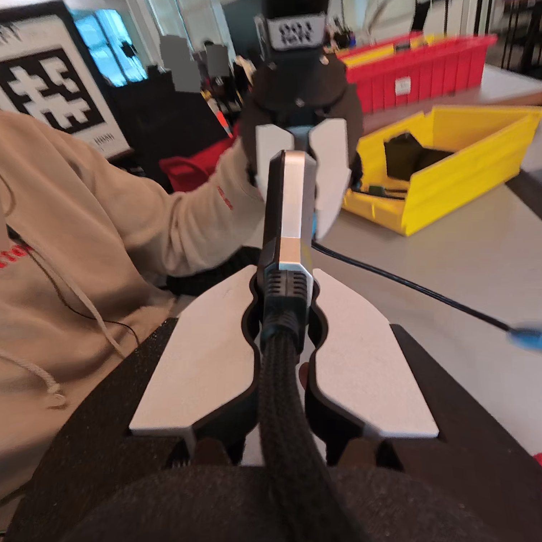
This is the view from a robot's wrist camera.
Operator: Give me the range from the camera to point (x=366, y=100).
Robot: About 87.2 centimetres.
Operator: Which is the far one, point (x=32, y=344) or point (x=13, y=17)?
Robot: Point (x=13, y=17).
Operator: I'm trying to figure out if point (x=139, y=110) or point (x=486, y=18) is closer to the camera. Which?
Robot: Point (x=139, y=110).
